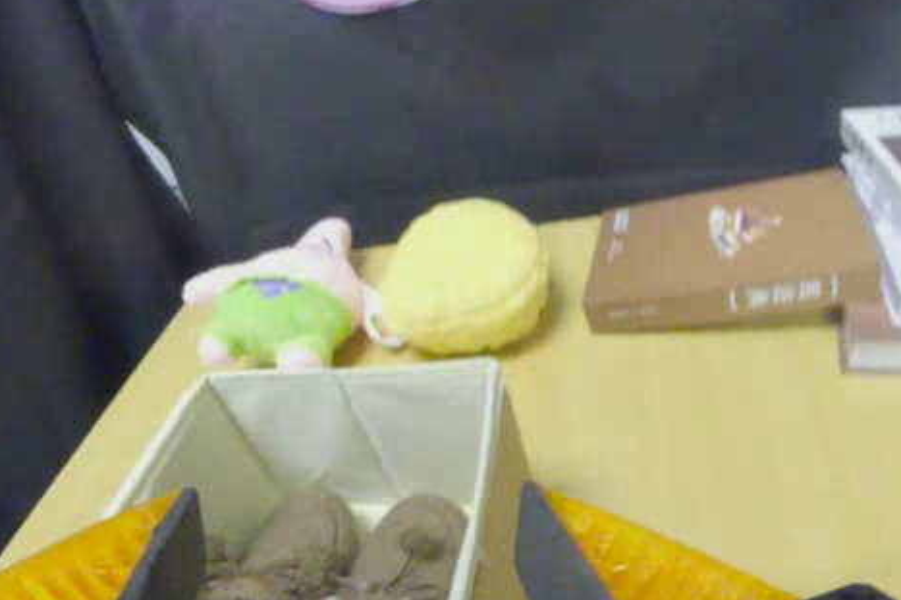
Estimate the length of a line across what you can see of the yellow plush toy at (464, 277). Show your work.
True size ≈ 14.7 cm
Edge pixels: (389, 267), (546, 288)
Apparent size = sqrt((546 - 389)^2 + (288 - 267)^2) = 158 px
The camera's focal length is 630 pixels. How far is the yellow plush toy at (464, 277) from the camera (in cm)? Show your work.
Depth = focal length * true size / apparent size = 630 * 14.7 / 158 = 58.6 cm
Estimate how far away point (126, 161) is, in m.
1.000
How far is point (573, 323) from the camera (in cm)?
57.3
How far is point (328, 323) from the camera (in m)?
0.616
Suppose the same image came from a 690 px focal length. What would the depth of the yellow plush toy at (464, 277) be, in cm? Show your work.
Depth = focal length * true size / apparent size = 690 * 14.7 / 158 = 64.2 cm
